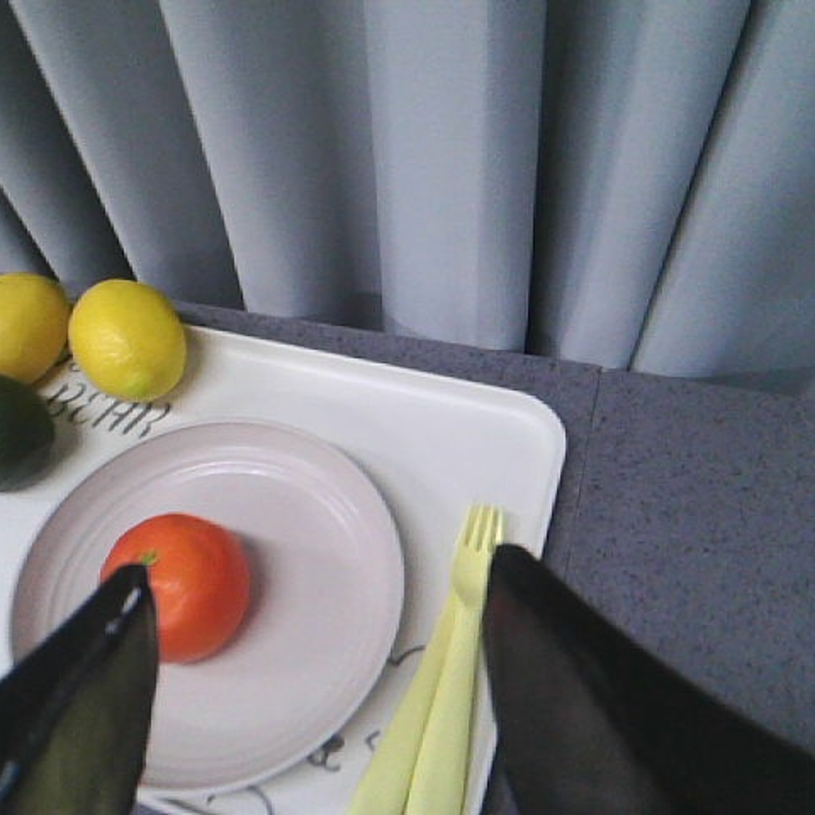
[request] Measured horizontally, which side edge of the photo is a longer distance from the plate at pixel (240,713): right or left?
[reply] Right
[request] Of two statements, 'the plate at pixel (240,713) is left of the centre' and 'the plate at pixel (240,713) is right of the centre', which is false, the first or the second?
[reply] The second
